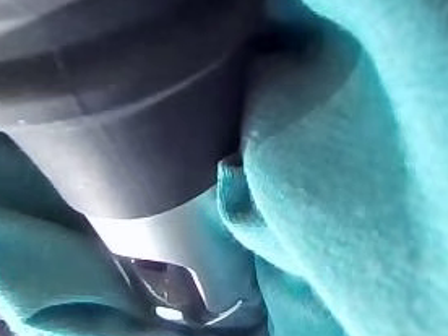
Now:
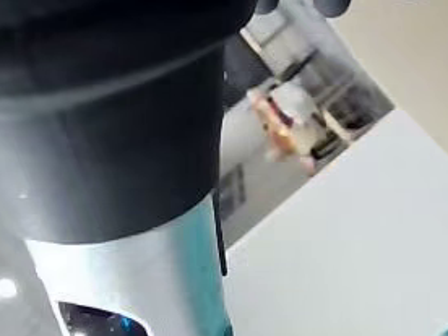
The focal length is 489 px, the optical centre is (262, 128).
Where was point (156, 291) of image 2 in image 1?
moved
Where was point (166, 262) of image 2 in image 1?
moved
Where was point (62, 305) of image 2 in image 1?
on the gripper
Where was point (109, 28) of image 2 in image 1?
on the gripper
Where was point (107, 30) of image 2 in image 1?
on the gripper
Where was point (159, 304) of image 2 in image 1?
moved
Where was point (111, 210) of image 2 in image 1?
on the gripper
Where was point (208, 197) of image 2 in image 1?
on the gripper
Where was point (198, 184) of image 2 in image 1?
on the gripper
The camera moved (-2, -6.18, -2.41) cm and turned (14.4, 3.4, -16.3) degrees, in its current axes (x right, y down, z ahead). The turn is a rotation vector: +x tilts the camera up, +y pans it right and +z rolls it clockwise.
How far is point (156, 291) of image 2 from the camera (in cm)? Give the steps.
Match in image 1: it moved, so can't triangulate
Depth by eye: about 6.8 cm
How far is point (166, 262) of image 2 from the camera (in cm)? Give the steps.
Match in image 1: it moved, so can't triangulate
Depth by eye: about 6.7 cm
